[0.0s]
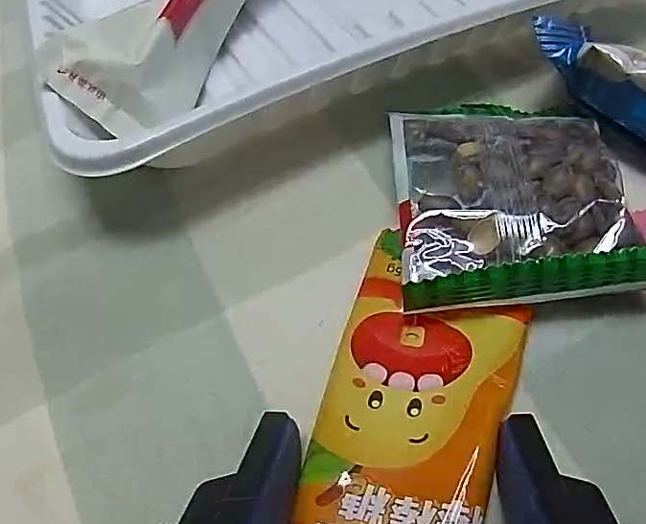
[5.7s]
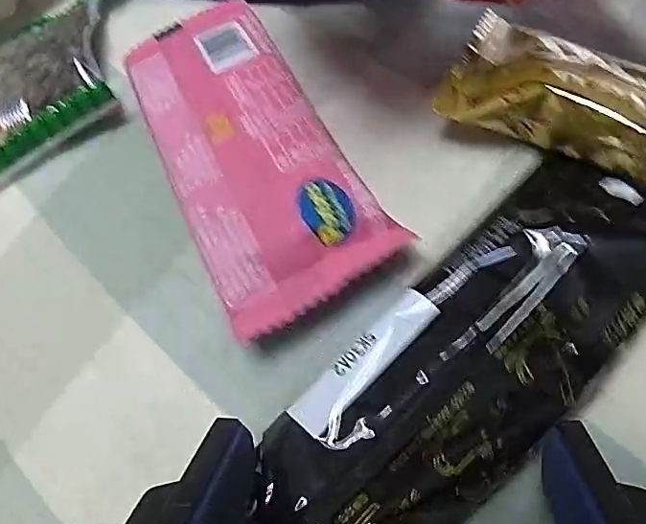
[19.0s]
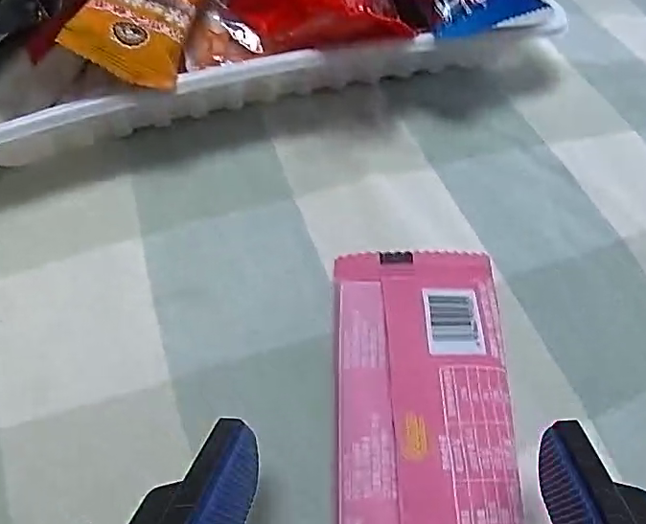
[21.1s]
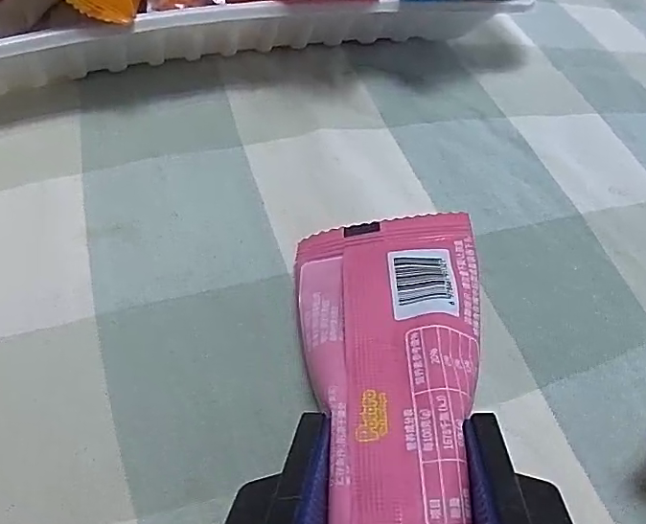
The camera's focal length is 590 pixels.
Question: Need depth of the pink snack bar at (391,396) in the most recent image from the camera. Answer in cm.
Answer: I'd estimate 11.6 centimetres.

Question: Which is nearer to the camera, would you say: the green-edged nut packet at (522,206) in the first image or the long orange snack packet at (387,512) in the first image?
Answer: The long orange snack packet is the nearer one.

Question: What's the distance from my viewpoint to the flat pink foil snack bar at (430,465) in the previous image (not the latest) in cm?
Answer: 14.2 centimetres.

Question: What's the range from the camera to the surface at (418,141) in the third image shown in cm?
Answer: It's roughly 23.7 centimetres from the lens.

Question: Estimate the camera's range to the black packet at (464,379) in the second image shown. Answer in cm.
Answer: Approximately 12.5 centimetres.

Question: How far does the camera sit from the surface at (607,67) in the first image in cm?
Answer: Approximately 16.3 centimetres.

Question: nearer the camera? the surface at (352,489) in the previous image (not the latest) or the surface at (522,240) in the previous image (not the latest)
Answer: It's the surface at (352,489) in the previous image (not the latest).

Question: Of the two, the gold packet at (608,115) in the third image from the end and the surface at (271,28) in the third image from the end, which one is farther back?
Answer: The more distant is the surface at (271,28) in the third image from the end.

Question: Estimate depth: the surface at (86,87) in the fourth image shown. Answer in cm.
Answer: About 21.6 centimetres from the camera.

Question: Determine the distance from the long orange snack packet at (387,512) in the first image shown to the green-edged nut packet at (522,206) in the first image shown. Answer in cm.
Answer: approx 8.6 centimetres

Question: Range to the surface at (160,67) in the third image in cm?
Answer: It's about 19.6 centimetres away.

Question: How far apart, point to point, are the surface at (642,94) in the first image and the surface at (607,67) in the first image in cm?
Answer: Roughly 1.4 centimetres in a straight line.

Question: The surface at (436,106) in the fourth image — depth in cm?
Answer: Estimated at 23.6 centimetres.

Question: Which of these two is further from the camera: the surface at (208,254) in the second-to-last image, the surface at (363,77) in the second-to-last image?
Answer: I think the surface at (363,77) in the second-to-last image.

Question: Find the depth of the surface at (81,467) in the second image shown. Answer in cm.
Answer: I'd say 14.7 centimetres.

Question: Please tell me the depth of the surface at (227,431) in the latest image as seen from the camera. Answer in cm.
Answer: Depth: 14.0 centimetres.

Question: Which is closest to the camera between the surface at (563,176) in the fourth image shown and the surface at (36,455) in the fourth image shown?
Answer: That's the surface at (36,455) in the fourth image shown.

